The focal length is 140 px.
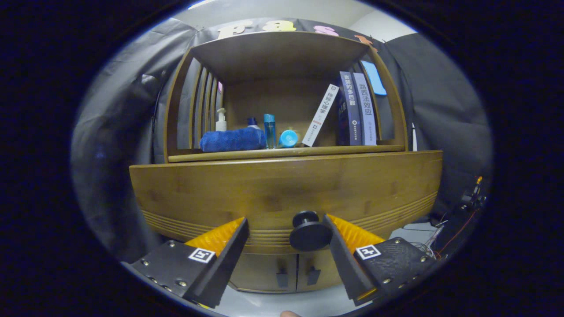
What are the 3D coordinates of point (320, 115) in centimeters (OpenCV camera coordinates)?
(10.9, -17.5, 41.9)

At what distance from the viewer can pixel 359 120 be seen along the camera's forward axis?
35.2 centimetres

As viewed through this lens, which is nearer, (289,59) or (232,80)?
(289,59)

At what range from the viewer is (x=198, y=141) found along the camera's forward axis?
14.91 inches

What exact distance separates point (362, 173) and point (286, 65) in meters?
0.555

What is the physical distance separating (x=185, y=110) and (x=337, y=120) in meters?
0.743

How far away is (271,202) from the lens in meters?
0.149

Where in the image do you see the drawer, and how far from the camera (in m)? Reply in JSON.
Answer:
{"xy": [286, 189], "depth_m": 0.147}

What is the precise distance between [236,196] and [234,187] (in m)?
0.012

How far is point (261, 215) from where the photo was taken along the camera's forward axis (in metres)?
0.151

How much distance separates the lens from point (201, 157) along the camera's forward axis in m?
0.241

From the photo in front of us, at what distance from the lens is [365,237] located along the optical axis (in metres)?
0.090

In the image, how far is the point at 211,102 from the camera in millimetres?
453

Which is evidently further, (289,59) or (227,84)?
(227,84)

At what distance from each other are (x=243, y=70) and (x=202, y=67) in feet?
0.581

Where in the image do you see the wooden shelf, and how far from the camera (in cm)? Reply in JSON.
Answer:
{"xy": [282, 152], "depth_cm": 24.4}

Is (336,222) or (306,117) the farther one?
(306,117)

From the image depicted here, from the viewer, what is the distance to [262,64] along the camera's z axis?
42.3 cm

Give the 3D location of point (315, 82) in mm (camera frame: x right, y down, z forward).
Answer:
(146, -446, 577)
